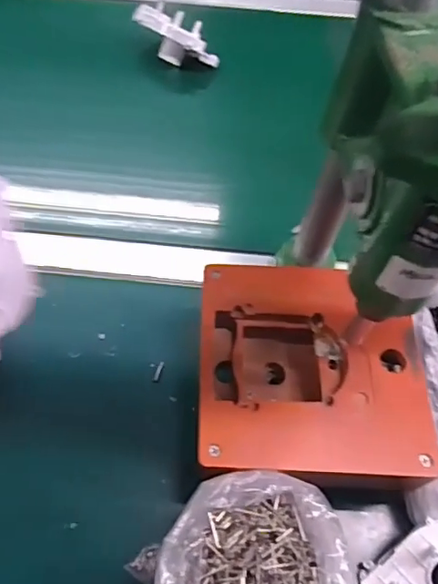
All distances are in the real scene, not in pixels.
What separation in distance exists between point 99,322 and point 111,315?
11mm

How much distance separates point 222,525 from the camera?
0.308 metres

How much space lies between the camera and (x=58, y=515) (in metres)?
0.375

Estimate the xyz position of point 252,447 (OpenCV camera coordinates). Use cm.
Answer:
(2.1, 9.9, 33.8)

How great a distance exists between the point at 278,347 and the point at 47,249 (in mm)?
215

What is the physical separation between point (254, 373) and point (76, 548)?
177mm

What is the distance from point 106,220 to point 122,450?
0.705 ft

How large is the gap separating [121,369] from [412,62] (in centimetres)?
29.7

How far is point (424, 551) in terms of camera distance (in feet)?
1.139

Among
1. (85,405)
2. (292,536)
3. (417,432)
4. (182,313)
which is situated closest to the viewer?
(292,536)

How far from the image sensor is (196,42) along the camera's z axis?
60.0 cm

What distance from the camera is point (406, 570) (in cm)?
34.7

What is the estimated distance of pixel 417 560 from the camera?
0.347m

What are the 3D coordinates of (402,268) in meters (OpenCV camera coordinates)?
(0.082, -0.011, 0.246)

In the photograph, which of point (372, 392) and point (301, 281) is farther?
point (301, 281)

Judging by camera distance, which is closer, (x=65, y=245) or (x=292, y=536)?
(x=292, y=536)

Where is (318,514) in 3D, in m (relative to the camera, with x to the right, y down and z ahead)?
(0.056, 0.128, 0.309)

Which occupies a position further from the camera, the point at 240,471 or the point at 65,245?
the point at 65,245

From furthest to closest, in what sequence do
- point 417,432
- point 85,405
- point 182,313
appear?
point 182,313, point 85,405, point 417,432

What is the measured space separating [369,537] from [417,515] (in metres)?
0.038

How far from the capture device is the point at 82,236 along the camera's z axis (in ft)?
1.574

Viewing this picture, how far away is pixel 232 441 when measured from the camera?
1.107 ft

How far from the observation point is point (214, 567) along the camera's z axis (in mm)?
294
